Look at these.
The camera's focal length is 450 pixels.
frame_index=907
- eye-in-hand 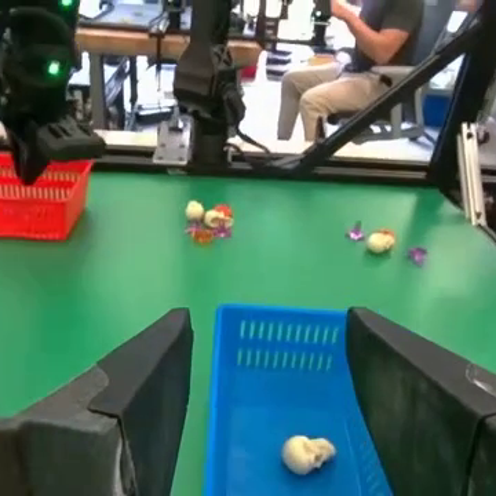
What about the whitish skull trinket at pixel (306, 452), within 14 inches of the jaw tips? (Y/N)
Y

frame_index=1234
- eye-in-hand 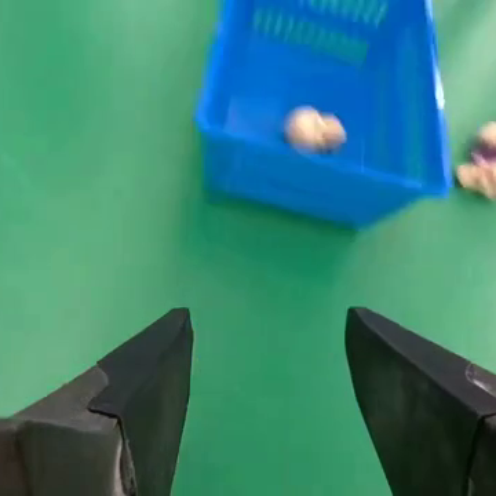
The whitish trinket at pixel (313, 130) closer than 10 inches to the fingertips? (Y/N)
Y

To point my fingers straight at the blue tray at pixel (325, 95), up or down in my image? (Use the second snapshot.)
Up

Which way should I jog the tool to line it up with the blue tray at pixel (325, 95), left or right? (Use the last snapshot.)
Right

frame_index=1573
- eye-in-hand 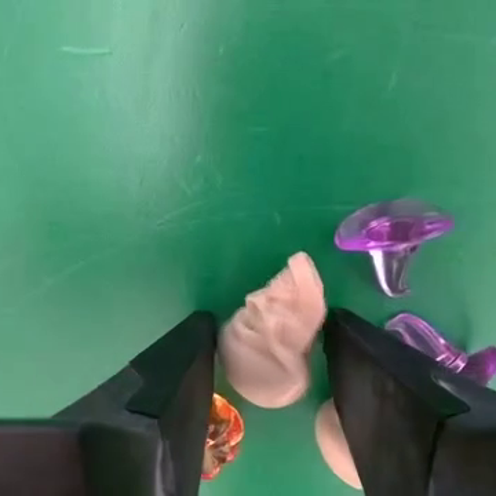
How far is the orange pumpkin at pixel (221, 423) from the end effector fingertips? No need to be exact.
Roughly 1 inch

